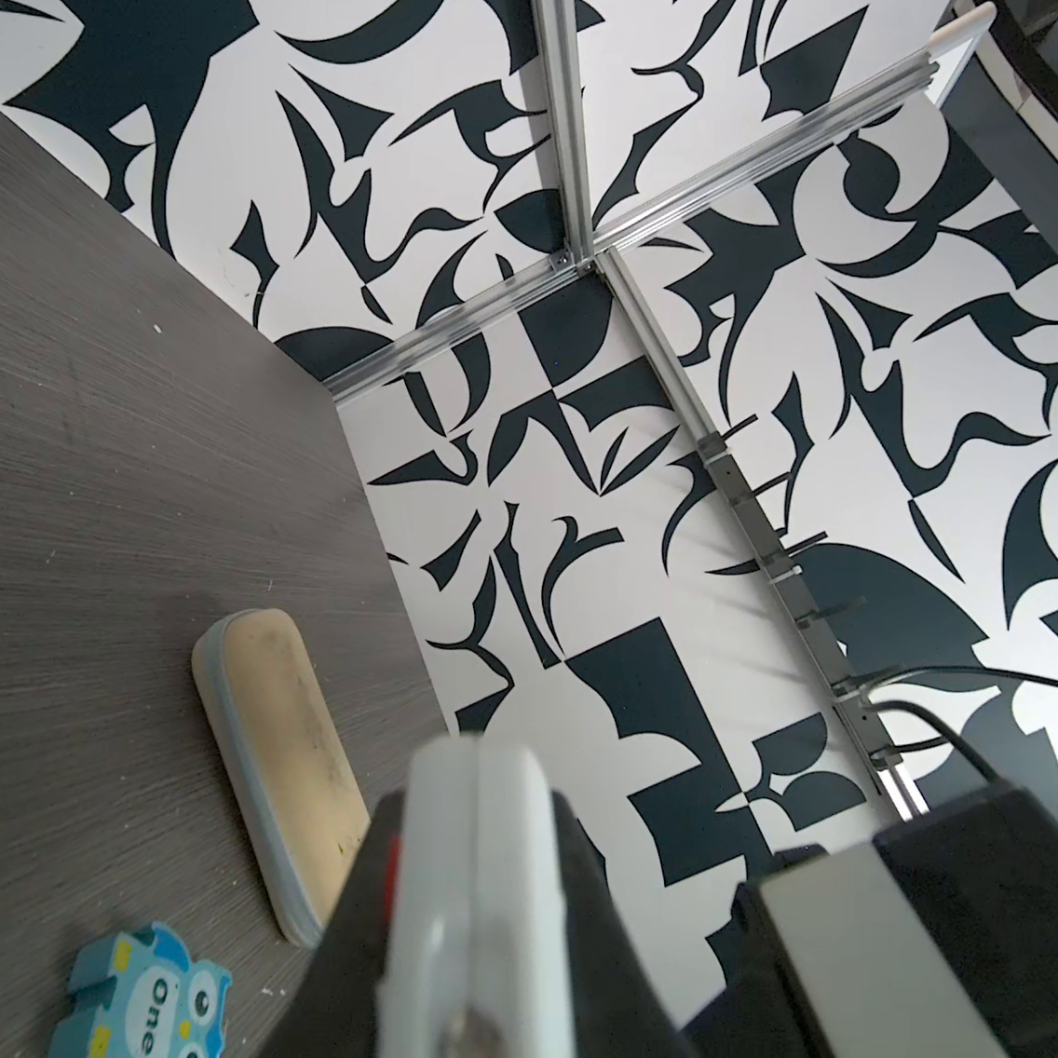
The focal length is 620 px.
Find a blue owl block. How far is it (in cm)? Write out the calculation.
Location: (149, 1001)
Edges: (68, 990), (226, 990)
Size in pixels = 226 - 68 = 158 px
True size ≈ 6.3 cm
Distance = focal length × true size / size in pixels = 620 × 6.3 / 158 = 24.7 cm
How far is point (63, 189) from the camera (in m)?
0.454
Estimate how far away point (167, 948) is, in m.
0.251
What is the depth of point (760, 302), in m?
0.853
